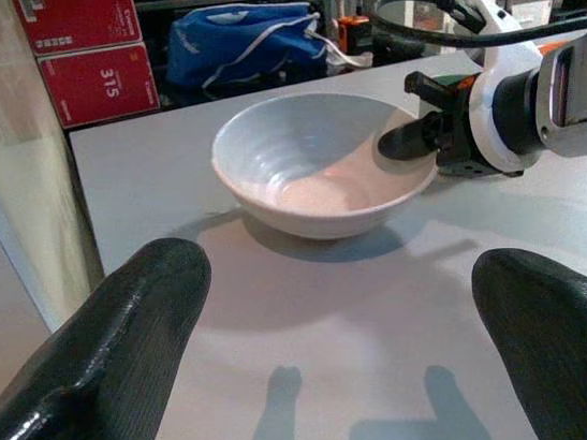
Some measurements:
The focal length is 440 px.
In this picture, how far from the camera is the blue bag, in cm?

about 79.5 cm

